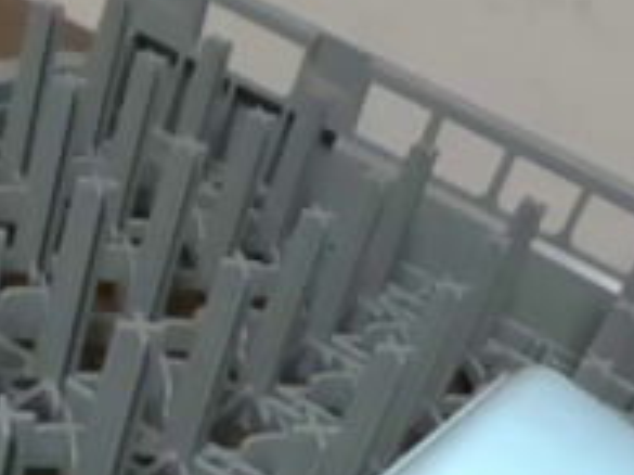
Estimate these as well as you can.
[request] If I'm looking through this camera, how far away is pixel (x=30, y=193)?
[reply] 412 mm
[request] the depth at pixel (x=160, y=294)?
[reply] 405 mm
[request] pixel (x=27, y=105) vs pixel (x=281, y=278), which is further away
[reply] pixel (x=27, y=105)
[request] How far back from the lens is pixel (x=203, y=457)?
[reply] 354 mm
